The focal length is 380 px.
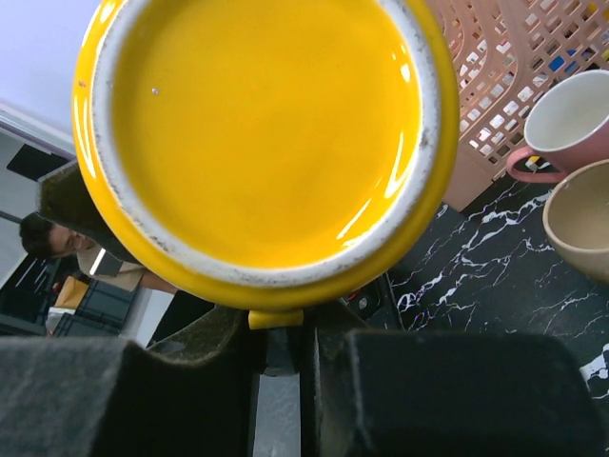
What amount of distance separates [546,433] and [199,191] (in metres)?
0.07

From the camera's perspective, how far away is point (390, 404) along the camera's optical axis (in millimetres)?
30

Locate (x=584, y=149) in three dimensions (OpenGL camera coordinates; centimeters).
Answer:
(24.1, 7.2, -31.9)

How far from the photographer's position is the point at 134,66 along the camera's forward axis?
0.08 m

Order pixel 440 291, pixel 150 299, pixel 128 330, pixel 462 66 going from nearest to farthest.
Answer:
1. pixel 440 291
2. pixel 462 66
3. pixel 128 330
4. pixel 150 299

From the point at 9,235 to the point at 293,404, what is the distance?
284.6cm

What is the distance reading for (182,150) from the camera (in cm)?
7.7

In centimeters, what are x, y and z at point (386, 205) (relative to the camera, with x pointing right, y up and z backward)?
(1.7, 0.6, -7.9)

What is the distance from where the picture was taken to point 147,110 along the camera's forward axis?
7.7cm

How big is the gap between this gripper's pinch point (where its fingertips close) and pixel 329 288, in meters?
0.07

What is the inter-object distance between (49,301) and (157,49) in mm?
3099

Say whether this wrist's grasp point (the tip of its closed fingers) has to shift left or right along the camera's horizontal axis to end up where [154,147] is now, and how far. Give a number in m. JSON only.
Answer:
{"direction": "left", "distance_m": 0.023}

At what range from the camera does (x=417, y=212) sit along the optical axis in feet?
0.26

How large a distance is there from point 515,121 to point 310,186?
0.49 metres

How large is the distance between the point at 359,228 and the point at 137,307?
107.60 inches

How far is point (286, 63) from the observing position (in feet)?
0.25

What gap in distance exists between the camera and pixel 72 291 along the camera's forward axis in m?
2.42

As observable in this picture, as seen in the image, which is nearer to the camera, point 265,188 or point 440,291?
point 265,188

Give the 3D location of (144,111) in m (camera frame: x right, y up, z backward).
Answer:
(-0.033, 0.025, -0.077)

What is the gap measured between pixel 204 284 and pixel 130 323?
267.4 cm

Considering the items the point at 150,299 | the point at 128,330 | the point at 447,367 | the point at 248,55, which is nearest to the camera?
the point at 447,367

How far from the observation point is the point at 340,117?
0.255 feet

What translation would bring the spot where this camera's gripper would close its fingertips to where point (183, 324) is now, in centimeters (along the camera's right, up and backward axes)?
(-50.5, -37.0, -142.0)

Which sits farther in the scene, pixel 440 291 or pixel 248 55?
pixel 440 291

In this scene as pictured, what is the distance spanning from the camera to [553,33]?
0.40 metres

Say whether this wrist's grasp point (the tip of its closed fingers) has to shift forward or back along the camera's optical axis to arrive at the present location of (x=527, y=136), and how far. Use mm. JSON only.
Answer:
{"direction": "forward", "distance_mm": 216}
